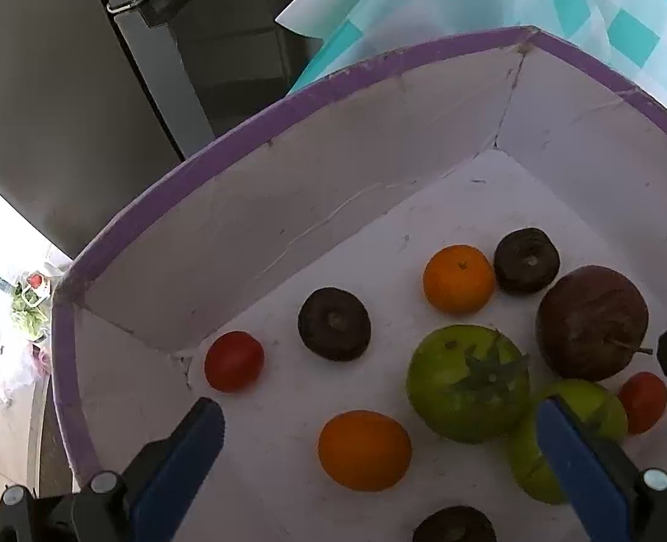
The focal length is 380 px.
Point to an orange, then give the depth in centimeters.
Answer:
[364,449], 15.6 centimeters

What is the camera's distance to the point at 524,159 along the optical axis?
262 mm

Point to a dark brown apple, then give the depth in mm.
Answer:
(592, 321), 153 mm

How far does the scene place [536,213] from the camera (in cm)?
24.7

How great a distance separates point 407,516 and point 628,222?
0.788 ft

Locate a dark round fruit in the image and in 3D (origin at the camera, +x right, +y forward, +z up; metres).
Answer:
[454, 539], at (0.054, 0.142, -0.129)

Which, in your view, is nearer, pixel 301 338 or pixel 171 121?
pixel 301 338

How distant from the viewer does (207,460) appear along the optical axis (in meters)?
0.10

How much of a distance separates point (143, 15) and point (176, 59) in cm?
7.4

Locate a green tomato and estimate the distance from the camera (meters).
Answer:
[466,382], 0.148 meters

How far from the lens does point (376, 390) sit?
0.673ft

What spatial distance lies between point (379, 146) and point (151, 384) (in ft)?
0.59

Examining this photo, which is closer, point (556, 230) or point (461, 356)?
point (461, 356)

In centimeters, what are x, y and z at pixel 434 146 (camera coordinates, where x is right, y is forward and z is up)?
(6.5, 23.8, 8.4)

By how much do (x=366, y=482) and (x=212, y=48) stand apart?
0.52m

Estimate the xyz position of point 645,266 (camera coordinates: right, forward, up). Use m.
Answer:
(0.222, 0.206, 0.008)

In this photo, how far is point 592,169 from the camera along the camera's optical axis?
0.700 feet

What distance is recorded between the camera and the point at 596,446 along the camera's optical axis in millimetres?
68

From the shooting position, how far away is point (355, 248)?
24.8cm

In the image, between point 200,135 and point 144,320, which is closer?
point 144,320

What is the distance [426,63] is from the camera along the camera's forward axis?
0.583 feet
